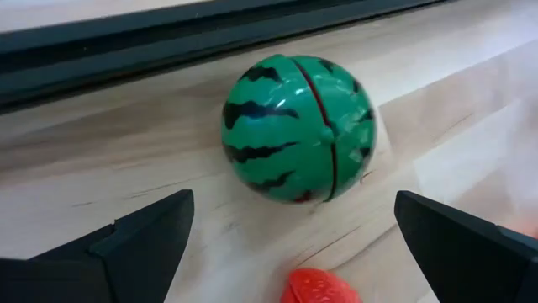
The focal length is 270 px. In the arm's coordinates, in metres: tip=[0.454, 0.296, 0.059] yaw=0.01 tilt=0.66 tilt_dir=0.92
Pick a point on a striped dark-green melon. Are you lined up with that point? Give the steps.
Striped dark-green melon: at (299, 126)
Spot straight below the gripper: (296, 201)
Error right in the image ≈ -0.010 m
Error up in the image ≈ 0.025 m
Image right, in the arm's axes = (cos(yaw), sin(yaw)) = (cos(0.01), sin(0.01)) = (1.000, 0.010)
Image up, in the arm's axes = (-sin(yaw), cos(yaw)) = (-0.010, 1.000)
Move = error right * image right + error up * image up = -0.010 * (1.000, 0.010) + 0.025 * (-0.010, 1.000) = (-0.010, 0.025) m
New position = tip + move = (0.454, 0.296) + (-0.010, 0.025) = (0.444, 0.321) m
Distance to move = sqrt((-0.010)^2 + 0.025^2) = 0.027 m
Lined up (within 0.02 m)? 0.027 >= 0.02, so no
